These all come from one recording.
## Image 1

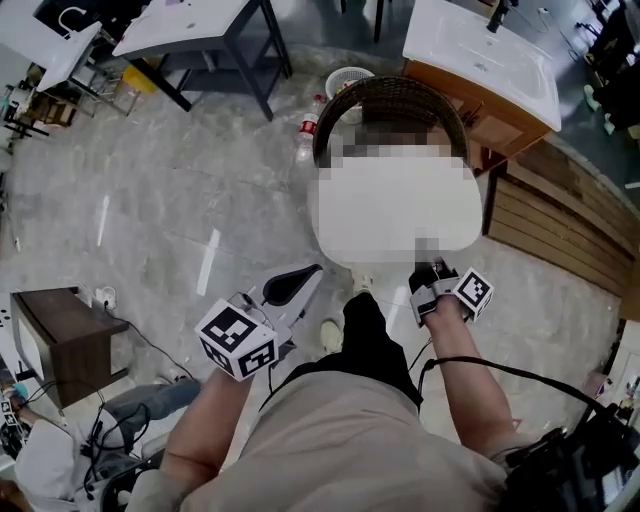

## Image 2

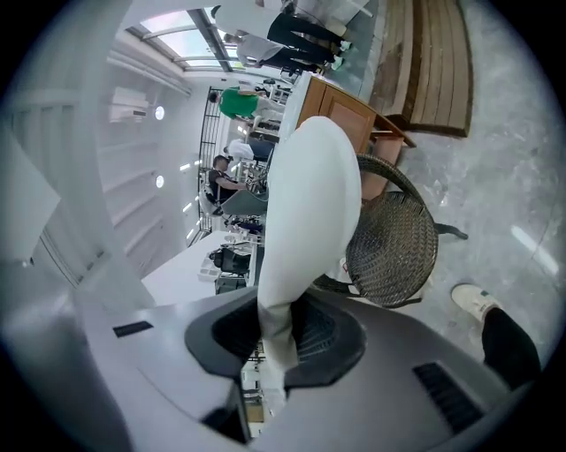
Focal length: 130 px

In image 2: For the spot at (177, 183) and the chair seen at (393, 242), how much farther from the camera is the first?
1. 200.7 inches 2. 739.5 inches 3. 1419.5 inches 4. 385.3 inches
1
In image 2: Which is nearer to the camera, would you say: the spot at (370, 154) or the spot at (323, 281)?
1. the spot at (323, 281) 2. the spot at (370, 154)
2
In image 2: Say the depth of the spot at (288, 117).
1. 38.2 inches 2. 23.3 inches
2
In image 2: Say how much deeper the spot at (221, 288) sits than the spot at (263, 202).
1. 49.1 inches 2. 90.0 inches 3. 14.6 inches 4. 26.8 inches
1
